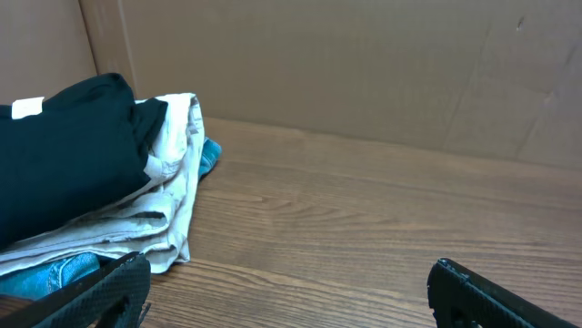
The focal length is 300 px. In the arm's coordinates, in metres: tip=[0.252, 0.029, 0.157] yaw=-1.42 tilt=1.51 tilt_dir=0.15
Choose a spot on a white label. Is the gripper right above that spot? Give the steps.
White label: at (27, 107)
Spot straight below the gripper: below the picture
Error right in the picture ≈ -0.286 m
Error up in the picture ≈ 0.242 m
Picture right, in the arm's axes = (cos(yaw), sin(yaw)) = (cos(-1.42), sin(-1.42)) = (0.150, -0.989)
Picture up, in the arm's axes = (-sin(yaw), cos(yaw)) = (0.989, 0.150)
Move = error right * picture right + error up * picture up = -0.286 * (0.150, -0.989) + 0.242 * (0.989, 0.150) = (0.196, 0.319) m
Target = tip + move = (0.252, 0.029) + (0.196, 0.319) = (0.448, 0.348) m
Distance to move = sqrt(0.196^2 + 0.319^2) = 0.374 m
Lined up (within 0.02 m)? 0.374 >= 0.02, so no
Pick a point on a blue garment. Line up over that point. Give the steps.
Blue garment: at (31, 282)
Spot straight below the gripper: below the picture
Error right in the picture ≈ -0.187 m
Error up in the picture ≈ 0.083 m
Picture right, in the arm's axes = (cos(yaw), sin(yaw)) = (cos(-1.42), sin(-1.42)) = (0.150, -0.989)
Picture up, in the arm's axes = (-sin(yaw), cos(yaw)) = (0.989, 0.150)
Move = error right * picture right + error up * picture up = -0.187 * (0.150, -0.989) + 0.083 * (0.989, 0.150) = (0.054, 0.197) m
Target = tip + move = (0.252, 0.029) + (0.054, 0.197) = (0.306, 0.226) m
Distance to move = sqrt(0.054^2 + 0.197^2) = 0.204 m
Already lined up (within 0.02 m)? 0.204 >= 0.02, so no
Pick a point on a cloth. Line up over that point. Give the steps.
Cloth: at (74, 148)
Spot straight below the gripper: below the picture
Error right in the picture ≈ -0.165 m
Error up in the picture ≈ 0.136 m
Picture right, in the arm's axes = (cos(yaw), sin(yaw)) = (cos(-1.42), sin(-1.42)) = (0.150, -0.989)
Picture up, in the arm's axes = (-sin(yaw), cos(yaw)) = (0.989, 0.150)
Move = error right * picture right + error up * picture up = -0.165 * (0.150, -0.989) + 0.136 * (0.989, 0.150) = (0.110, 0.184) m
Target = tip + move = (0.252, 0.029) + (0.110, 0.184) = (0.362, 0.213) m
Distance to move = sqrt(0.110^2 + 0.184^2) = 0.214 m
Already lined up (within 0.02 m)? 0.214 >= 0.02, so no
